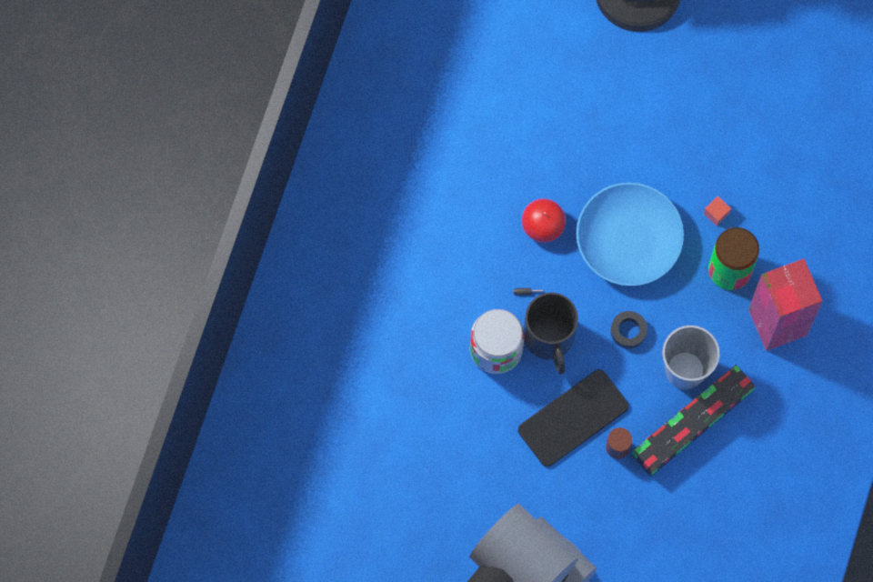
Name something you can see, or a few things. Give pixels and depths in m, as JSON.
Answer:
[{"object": "bowl", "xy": [629, 234], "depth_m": 5.382}, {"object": "box", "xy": [693, 420], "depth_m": 5.273}]

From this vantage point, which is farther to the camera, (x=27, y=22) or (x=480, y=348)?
(x=27, y=22)

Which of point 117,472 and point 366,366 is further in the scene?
point 117,472

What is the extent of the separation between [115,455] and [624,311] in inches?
43.15

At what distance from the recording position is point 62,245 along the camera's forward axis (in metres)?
6.125

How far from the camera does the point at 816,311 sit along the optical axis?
5207mm

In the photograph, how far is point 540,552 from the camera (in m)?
4.779

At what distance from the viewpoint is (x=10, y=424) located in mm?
6041

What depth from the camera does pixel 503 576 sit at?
478.6cm

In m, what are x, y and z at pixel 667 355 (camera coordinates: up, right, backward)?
(-0.095, 0.344, -5.288)

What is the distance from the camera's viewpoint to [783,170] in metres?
5.416

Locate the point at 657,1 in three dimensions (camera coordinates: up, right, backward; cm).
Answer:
(44.3, 33.9, -544.8)

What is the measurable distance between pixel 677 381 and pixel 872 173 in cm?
46.5

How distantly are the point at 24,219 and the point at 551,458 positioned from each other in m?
1.281

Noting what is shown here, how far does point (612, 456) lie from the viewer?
17.355ft

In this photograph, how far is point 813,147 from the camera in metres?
5.426

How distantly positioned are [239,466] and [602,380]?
556 mm

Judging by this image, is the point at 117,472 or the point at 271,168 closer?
the point at 271,168
